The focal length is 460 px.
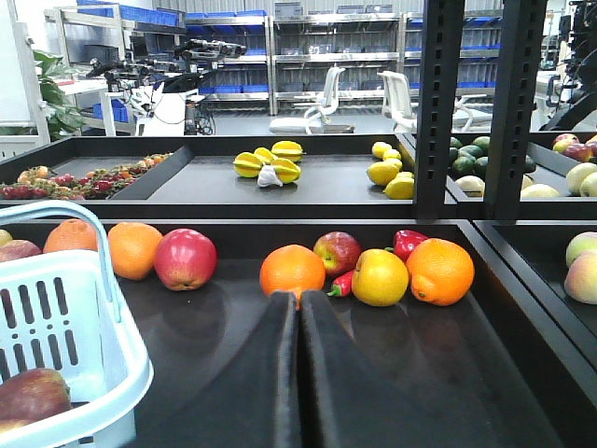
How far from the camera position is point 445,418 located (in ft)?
1.54

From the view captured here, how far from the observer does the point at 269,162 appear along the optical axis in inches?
52.65

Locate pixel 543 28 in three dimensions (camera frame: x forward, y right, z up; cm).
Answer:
(68.2, 35.5, 26.8)

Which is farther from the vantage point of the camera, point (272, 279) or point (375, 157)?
point (375, 157)

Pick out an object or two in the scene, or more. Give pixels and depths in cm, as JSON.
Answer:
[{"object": "basket", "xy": [56, 328], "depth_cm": 50.6}]

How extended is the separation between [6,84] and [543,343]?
161.7 centimetres

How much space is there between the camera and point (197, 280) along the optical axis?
70.8 centimetres

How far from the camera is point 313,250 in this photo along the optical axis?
2.458ft

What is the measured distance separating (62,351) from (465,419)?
43.7 cm

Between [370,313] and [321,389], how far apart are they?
0.60 meters

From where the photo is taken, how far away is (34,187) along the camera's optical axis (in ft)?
3.98

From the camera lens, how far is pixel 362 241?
812mm

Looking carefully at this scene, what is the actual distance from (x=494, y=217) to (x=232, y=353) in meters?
0.51

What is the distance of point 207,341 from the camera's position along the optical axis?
60.6cm

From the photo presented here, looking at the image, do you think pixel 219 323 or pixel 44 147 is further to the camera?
pixel 44 147

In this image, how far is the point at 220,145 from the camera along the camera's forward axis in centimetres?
159.7

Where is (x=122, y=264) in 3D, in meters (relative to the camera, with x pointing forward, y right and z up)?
(0.732, -0.285, -0.086)
